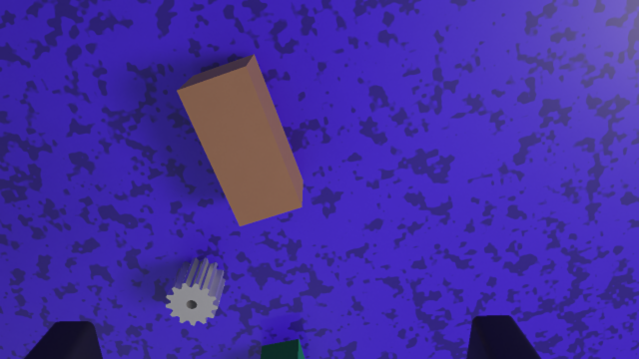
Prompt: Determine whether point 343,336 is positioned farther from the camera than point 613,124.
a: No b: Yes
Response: b

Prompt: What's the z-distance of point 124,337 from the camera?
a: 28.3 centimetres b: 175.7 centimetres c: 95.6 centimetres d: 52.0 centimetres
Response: a

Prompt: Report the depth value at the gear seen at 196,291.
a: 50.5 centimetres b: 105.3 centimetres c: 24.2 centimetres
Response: c

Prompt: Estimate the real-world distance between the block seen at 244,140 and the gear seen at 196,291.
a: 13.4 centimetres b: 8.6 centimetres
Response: b

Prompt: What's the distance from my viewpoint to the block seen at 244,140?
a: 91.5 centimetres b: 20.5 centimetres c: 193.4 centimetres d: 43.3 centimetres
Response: b

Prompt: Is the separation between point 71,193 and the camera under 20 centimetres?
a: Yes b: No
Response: b

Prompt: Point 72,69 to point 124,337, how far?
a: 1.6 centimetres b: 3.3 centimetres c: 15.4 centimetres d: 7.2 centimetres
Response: c

